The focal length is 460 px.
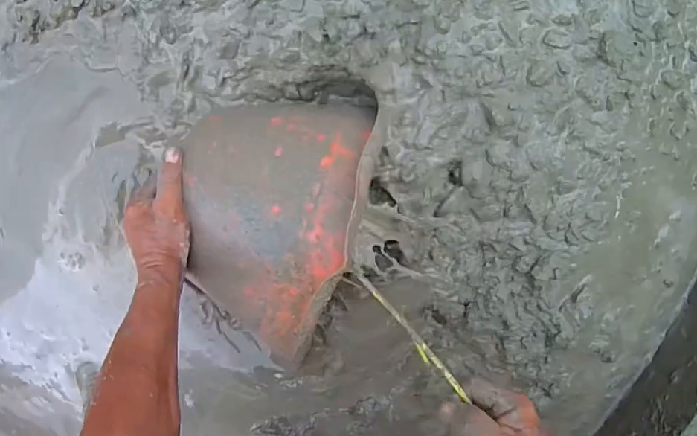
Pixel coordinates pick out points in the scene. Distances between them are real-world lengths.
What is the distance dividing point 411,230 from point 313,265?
0.10 metres

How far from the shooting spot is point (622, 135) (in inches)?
16.52

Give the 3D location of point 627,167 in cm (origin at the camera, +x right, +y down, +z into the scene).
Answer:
(30.0, -6.3, 43.2)

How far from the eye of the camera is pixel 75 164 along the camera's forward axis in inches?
20.13

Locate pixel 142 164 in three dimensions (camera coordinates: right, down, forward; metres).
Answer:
(-0.256, -0.072, 0.531)

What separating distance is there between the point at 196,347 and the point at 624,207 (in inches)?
22.37

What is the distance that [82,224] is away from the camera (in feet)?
1.77

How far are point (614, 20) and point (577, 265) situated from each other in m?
0.27

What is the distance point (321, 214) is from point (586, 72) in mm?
296

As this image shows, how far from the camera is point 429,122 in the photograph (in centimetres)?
40.8

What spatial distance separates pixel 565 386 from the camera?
1.738ft

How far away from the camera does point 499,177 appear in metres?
0.43

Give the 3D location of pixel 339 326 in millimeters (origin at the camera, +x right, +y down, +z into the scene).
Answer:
(-11, 121, 505)

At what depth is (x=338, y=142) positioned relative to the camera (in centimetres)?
41.8

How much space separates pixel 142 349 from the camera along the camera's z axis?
1.061 feet

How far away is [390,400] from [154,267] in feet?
1.21

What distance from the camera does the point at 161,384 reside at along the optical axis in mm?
319
